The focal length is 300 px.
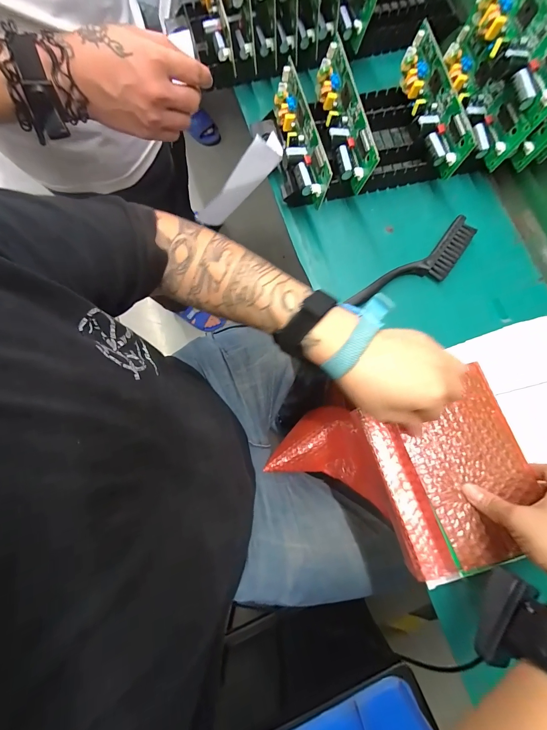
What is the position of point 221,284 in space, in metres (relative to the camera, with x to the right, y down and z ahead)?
(-0.050, -0.077, 0.289)

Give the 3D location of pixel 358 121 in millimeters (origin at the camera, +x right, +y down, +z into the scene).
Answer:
(106, -303, 375)

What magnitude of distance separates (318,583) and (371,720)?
16.3cm

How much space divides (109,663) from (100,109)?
43.1 cm

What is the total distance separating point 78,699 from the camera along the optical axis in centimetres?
13.0

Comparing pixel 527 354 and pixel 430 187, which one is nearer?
pixel 527 354

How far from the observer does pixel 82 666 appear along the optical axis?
136mm

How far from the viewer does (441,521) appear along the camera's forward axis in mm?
306

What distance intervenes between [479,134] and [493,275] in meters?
0.18

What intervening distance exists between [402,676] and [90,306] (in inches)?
24.51

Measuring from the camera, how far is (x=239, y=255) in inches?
11.62

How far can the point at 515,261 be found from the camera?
0.41m

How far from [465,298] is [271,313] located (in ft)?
0.92

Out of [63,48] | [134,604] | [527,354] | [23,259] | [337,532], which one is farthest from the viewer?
[337,532]

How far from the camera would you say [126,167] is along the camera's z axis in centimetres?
46.1

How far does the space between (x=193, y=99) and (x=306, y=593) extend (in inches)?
26.01

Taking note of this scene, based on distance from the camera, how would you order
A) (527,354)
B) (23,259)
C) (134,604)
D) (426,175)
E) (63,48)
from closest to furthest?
1. (134,604)
2. (23,259)
3. (63,48)
4. (527,354)
5. (426,175)

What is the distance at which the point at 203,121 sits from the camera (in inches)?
53.10

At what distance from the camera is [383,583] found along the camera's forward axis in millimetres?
519

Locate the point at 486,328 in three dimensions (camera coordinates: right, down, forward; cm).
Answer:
(27.2, -4.7, 38.5)

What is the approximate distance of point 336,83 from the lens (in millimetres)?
394

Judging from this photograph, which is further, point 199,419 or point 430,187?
point 430,187

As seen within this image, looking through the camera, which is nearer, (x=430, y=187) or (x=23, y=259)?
(x=23, y=259)
